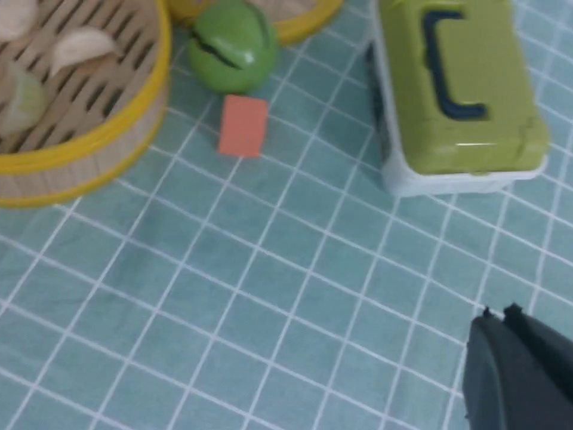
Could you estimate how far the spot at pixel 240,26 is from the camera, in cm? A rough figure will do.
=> 44 cm
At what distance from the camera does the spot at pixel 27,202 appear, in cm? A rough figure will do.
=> 42 cm
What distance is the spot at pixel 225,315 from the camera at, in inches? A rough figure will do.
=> 16 in
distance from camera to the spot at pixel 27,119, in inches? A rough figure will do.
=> 16 in
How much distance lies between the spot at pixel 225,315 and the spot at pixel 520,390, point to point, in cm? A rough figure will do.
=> 35 cm
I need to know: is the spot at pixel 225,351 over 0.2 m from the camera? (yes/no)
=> yes
